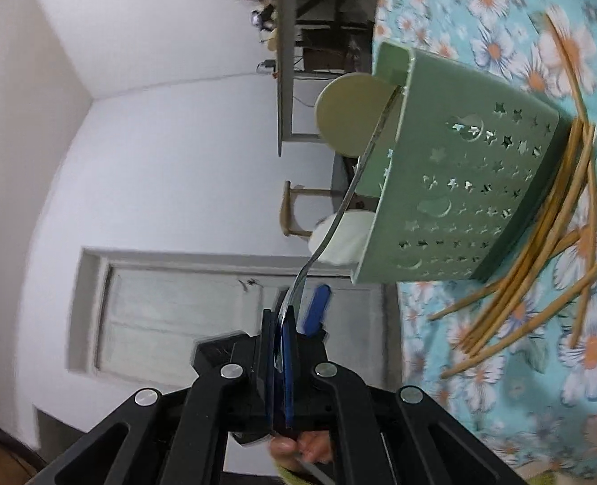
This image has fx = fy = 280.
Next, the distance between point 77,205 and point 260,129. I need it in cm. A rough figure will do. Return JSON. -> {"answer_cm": 156}
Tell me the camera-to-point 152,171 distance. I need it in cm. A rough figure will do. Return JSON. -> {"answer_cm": 175}
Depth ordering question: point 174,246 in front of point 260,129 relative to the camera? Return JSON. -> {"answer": true}
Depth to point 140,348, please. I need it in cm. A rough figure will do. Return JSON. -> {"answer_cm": 156}
